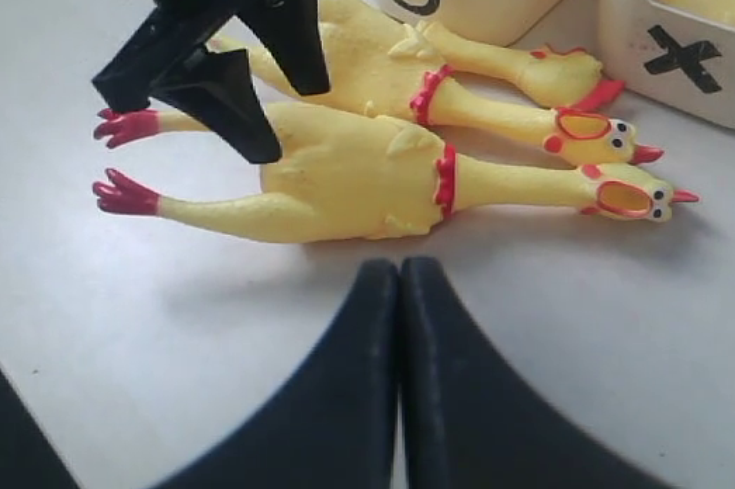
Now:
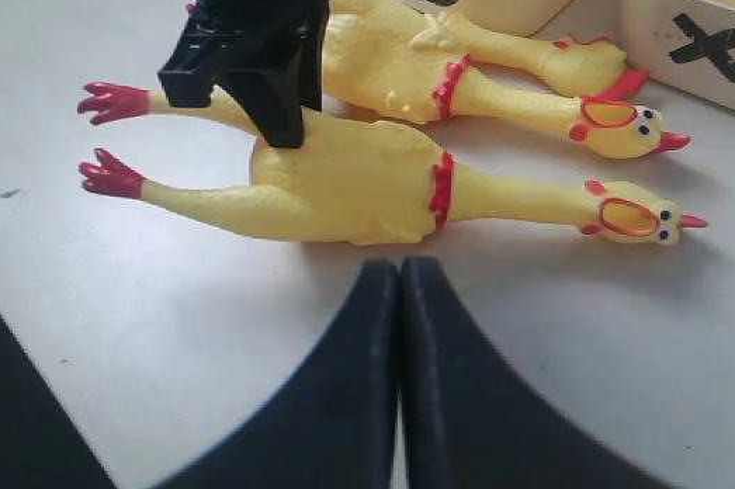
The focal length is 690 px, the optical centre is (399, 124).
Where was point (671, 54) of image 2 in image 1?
[645, 65]
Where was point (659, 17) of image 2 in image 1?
[635, 29]
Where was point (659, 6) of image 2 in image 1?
[635, 17]
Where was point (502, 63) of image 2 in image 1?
[480, 73]
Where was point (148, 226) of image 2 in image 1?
[122, 236]
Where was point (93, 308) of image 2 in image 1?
[65, 319]
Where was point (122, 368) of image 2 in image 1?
[95, 380]
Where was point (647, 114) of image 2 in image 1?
[620, 127]
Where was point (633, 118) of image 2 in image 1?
[607, 131]
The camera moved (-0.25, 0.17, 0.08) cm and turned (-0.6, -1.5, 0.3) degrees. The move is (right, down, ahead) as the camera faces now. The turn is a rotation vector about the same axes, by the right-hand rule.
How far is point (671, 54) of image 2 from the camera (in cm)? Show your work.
Match in image 1: (645, 65)
Lens distortion: small
With the camera's turn undone = (645, 65) rotated by (0.6, 1.5, -0.3) degrees = (665, 56)
Parallax in x = 665 - 671 = -6 px, too small to triangulate
Depth by eye ≈ 50.3 cm
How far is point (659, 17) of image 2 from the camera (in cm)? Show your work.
Match in image 1: (635, 29)
Lens distortion: small
With the camera's turn undone = (635, 29) rotated by (0.6, 1.5, -0.3) degrees = (655, 19)
Parallax in x = 655 - 659 = -4 px, too small to triangulate
Depth by eye ≈ 48.7 cm
